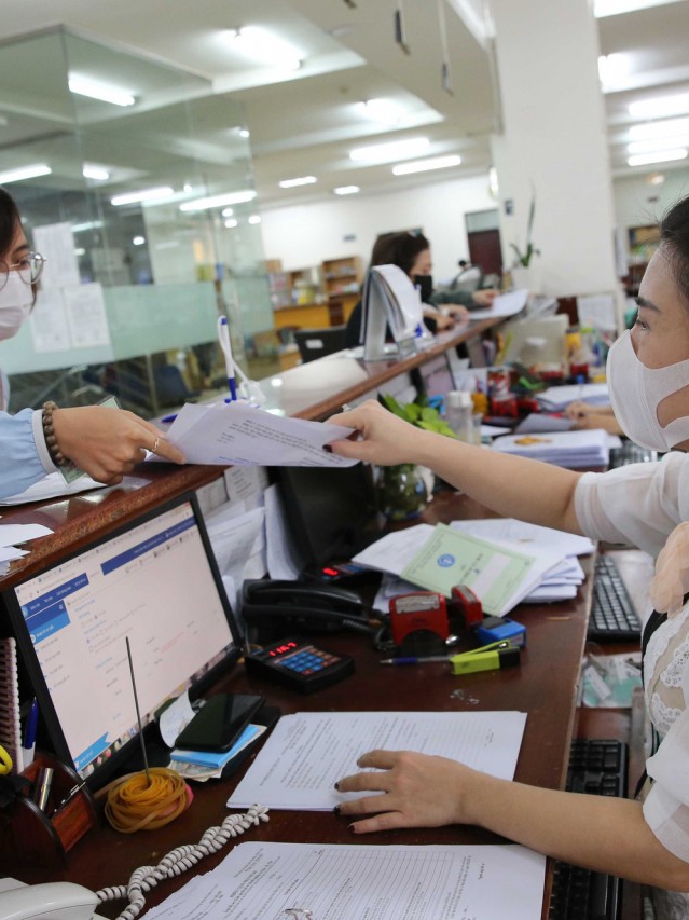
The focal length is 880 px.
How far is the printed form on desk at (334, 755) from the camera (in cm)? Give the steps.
Endpoints: (249, 766), (517, 764)
Real span: about 34.7 cm
Span in the image = sqrt((517 - 249)^2 + (766 - 764)^2) = 268 px
Depth = focal length * real span / span in the image = 880 * 34.7 / 268 = 113.9 cm
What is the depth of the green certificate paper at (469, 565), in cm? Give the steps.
Endpoints: (420, 548), (528, 592)
Real span: about 21.7 cm
Span in the image = sqrt((528 - 420)^2 + (592 - 548)^2) = 117 px
Depth = focal length * real span / span in the image = 880 * 21.7 / 117 = 163.2 cm
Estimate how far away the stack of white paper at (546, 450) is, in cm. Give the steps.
Endpoints: (491, 443), (617, 443)
Real span: about 34.9 cm
Span in the image = 617 - 491 = 126 px
Depth = focal length * real span / span in the image = 880 * 34.9 / 126 = 243.7 cm
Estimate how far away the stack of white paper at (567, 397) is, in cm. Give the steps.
Endpoints: (537, 400), (609, 393)
Real span: about 27.3 cm
Span in the image = sqrt((609 - 537)^2 + (400 - 393)^2) = 72 px
Depth = focal length * real span / span in the image = 880 * 27.3 / 72 = 333.7 cm
